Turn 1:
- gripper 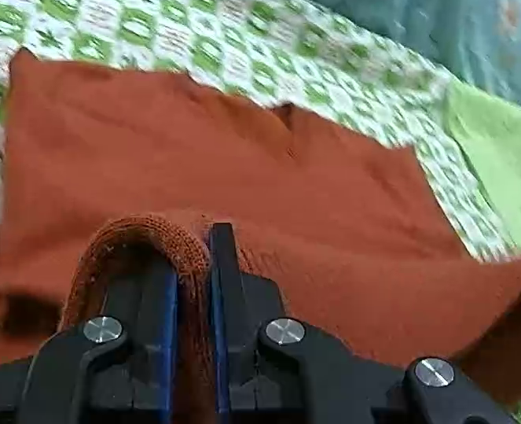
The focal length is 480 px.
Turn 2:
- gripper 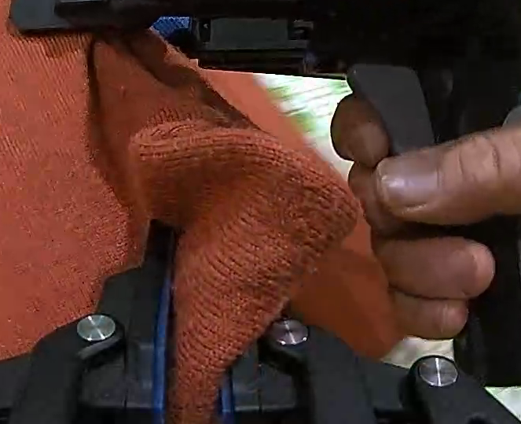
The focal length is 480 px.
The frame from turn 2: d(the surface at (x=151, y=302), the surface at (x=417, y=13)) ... 79 millimetres
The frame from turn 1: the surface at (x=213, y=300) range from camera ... 97 millimetres
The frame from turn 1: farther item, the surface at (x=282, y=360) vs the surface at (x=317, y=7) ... the surface at (x=317, y=7)
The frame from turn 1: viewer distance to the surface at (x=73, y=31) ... 374 millimetres
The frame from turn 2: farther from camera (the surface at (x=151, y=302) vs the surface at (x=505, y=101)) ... the surface at (x=505, y=101)
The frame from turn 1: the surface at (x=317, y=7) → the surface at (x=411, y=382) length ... 603 millimetres
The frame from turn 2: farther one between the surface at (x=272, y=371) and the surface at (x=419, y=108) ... the surface at (x=419, y=108)
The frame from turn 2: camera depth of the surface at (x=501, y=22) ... 92 millimetres
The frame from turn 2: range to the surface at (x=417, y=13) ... 93 millimetres
